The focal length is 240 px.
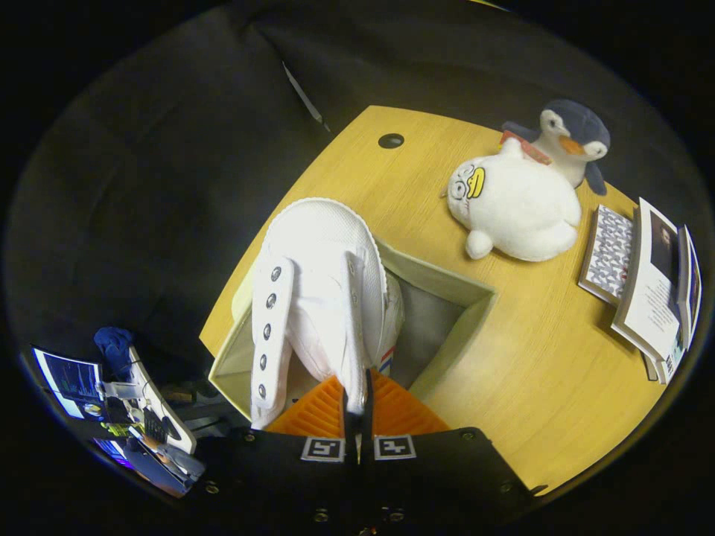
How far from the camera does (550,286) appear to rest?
28.4cm

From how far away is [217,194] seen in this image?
0.711m

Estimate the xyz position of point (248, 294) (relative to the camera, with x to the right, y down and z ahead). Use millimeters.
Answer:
(-223, 60, 462)

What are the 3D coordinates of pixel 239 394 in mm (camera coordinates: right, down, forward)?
(-139, 169, 225)

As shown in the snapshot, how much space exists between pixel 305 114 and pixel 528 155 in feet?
2.859

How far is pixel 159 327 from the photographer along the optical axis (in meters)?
0.702

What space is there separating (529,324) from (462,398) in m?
0.156

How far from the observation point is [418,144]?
448 mm

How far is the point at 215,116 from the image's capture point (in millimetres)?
526

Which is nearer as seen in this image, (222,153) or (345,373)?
(345,373)

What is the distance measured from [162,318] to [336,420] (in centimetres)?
98.5

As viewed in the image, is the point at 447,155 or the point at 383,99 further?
the point at 383,99

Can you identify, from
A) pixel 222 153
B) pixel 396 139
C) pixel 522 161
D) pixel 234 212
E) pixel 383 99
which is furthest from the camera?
pixel 234 212

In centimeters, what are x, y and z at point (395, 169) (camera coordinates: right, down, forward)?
(7.5, -22.4, 44.2)

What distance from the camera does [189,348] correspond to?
2.817 feet

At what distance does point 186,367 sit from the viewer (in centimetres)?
87.2

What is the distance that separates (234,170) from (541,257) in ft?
2.923

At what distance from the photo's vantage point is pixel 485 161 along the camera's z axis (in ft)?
0.899

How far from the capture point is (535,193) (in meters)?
0.226

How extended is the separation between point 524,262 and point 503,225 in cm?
10.1

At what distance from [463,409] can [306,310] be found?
31.0 centimetres

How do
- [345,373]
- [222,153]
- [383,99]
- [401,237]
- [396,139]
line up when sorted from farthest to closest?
[222,153] > [383,99] > [396,139] > [401,237] > [345,373]

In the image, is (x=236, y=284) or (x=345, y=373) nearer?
(x=345, y=373)
